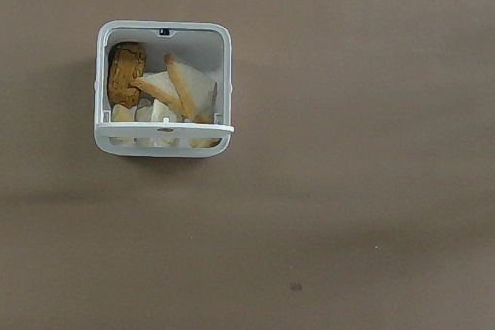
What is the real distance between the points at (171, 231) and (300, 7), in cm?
33.9
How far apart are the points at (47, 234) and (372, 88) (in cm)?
46.2
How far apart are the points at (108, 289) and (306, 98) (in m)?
0.354
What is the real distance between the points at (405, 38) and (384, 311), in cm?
35.4
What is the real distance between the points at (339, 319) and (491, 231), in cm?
22.5
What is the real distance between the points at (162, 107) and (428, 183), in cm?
35.6
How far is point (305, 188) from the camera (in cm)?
86.7
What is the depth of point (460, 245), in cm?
85.8
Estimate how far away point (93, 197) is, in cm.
86.0
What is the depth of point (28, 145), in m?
0.869
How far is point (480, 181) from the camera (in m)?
0.864
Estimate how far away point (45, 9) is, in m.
0.895
